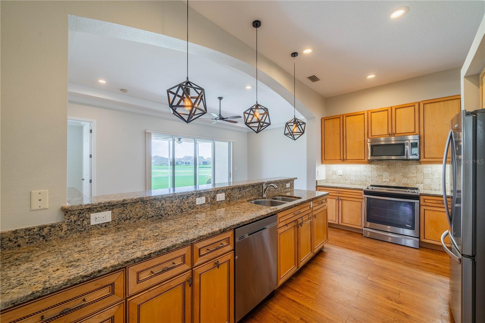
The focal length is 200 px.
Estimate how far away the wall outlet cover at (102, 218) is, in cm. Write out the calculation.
Endpoints: (90, 219), (111, 216)
Actual size ≈ 16.0 cm
Size in pixels = √((111 - 90)² + (219 - 216)²) = 21 px
Distance = focal length · actual size / size in pixels = 200 · 16.0 / 21 = 152.4 cm
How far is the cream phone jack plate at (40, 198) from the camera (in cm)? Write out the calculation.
Endpoints: (39, 190), (39, 209)
Actual size ≈ 12.3 cm
Size in pixels = 209 - 190 = 19 px
Distance = focal length · actual size / size in pixels = 200 · 12.3 / 19 = 129.5 cm
